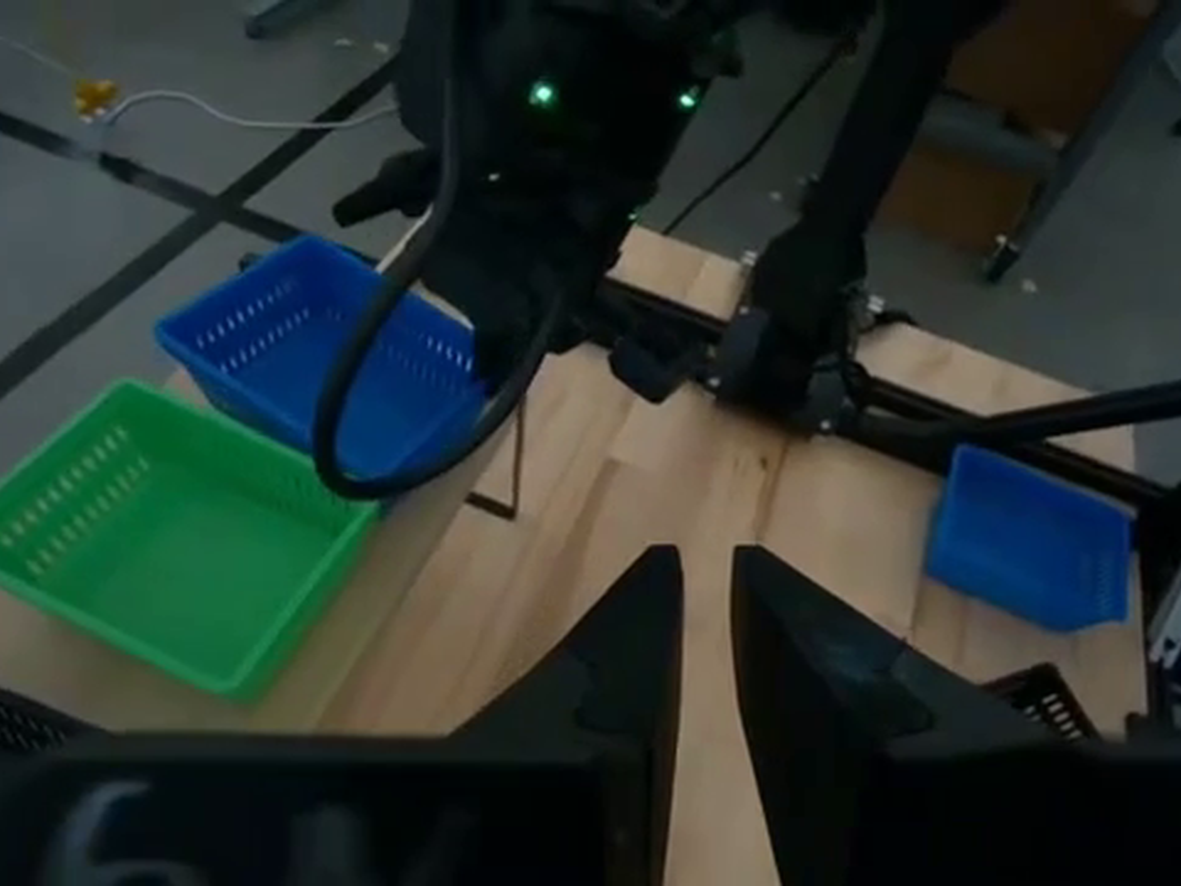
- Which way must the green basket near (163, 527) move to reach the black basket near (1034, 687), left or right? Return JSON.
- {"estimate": "right"}
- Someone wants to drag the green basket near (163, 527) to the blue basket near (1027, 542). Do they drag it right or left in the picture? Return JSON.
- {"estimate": "right"}
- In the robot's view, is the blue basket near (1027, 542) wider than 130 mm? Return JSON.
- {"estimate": true}
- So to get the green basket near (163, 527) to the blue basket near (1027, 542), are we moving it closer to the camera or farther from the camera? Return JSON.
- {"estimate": "farther"}
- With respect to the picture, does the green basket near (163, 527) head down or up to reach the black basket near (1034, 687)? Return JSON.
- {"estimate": "down"}
